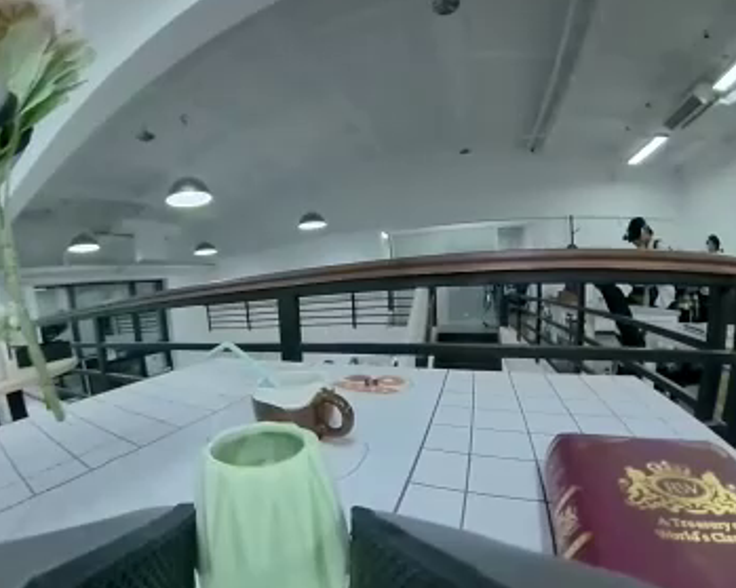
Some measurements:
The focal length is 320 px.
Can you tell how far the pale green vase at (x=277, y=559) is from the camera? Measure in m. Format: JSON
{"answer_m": 0.070}
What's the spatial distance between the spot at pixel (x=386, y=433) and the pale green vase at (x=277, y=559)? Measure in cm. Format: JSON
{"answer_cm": 30.6}
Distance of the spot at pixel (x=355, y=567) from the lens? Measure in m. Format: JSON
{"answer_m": 0.084}
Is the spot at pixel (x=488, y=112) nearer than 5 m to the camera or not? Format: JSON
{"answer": true}
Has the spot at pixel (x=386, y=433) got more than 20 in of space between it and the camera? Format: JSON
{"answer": false}
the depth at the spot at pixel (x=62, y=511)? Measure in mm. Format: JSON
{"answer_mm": 149}
